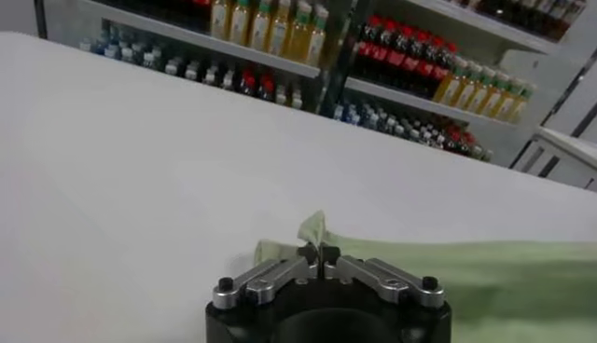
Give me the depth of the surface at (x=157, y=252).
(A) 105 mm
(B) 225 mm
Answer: B
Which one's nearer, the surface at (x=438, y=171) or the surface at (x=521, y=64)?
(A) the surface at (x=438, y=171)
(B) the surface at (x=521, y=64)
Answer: A
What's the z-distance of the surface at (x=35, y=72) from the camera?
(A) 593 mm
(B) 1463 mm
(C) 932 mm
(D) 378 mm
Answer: D
